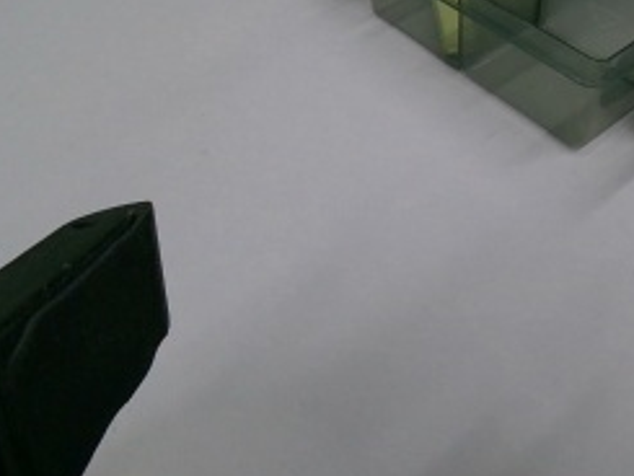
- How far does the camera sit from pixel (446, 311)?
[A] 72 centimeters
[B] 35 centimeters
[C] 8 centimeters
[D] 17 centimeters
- D
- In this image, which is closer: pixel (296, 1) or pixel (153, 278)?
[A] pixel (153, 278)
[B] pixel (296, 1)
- A
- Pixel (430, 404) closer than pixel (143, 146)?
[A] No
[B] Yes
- B
